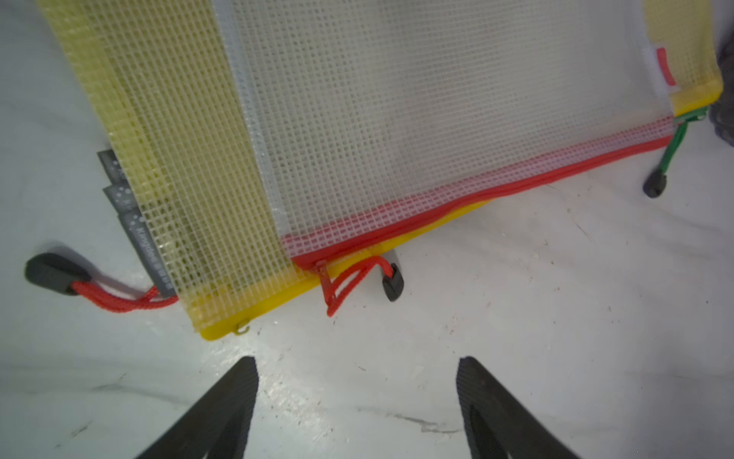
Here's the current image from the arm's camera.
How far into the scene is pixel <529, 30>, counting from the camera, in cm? The depth is 15 cm.
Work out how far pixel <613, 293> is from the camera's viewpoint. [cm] About 20 cm.
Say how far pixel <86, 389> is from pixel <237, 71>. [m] Around 0.15 m.
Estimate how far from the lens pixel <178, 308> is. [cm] It's 12 cm away.
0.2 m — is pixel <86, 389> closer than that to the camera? yes
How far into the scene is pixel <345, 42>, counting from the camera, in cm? Roughly 12 cm.
